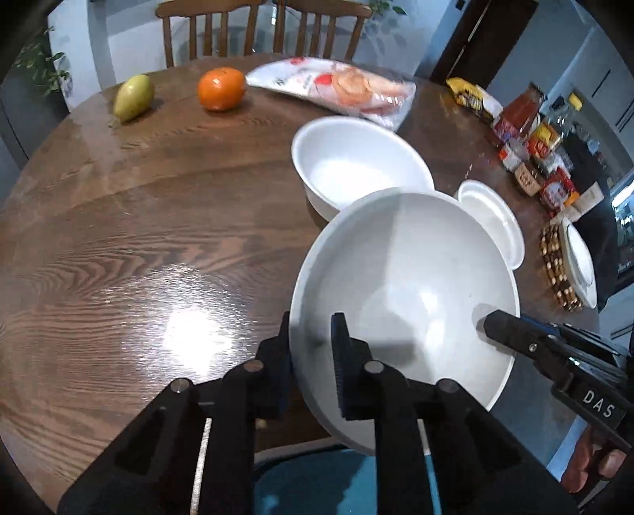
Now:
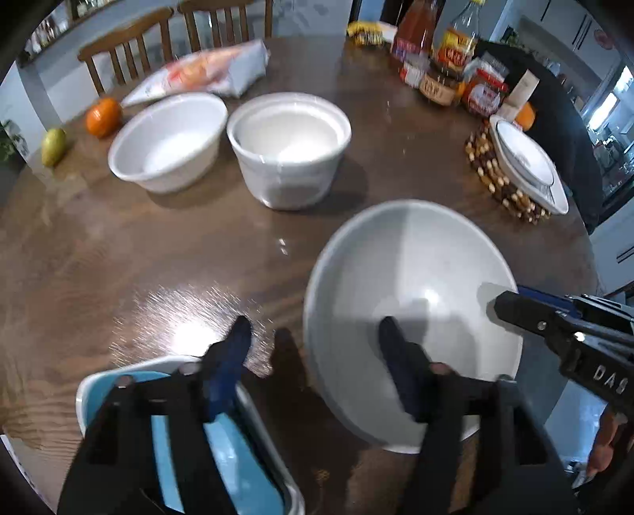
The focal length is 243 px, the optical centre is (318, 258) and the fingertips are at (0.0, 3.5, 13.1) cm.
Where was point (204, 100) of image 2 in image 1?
[391, 137]
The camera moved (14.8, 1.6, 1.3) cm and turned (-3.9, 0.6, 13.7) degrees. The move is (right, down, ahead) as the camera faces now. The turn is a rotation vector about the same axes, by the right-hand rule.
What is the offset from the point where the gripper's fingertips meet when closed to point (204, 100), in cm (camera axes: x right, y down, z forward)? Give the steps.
Match in image 1: (391, 137)
Lens distortion: too large to triangulate
Depth ≈ 17.8 cm
Right of the camera ≈ -10.9 cm
Down from the camera ≈ -15.2 cm
From the fingertips = (right, down, depth) − fingertips = (-10.9, -15.2, 17.8) − (0.0, 3.5, 13.1) = (-10.9, -18.7, 4.7) cm
Is that point where the fingertips would close? no
